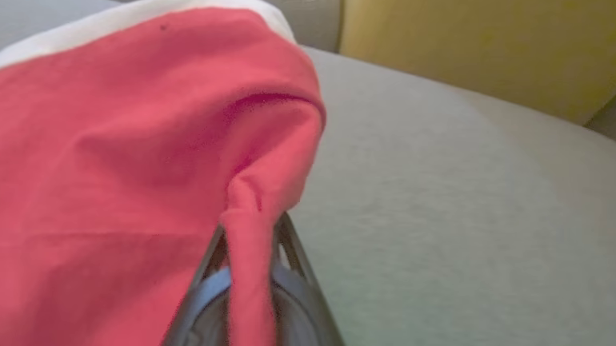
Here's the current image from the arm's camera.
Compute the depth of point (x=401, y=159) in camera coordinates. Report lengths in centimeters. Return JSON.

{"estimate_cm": 25.9}

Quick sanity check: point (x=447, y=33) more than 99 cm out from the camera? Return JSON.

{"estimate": false}

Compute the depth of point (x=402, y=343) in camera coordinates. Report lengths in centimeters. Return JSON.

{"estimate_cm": 17.1}

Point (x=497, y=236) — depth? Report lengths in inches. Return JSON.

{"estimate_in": 9.3}

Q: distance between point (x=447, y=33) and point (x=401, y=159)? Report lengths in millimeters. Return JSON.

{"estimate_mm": 235}

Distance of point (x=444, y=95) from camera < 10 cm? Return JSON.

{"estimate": false}

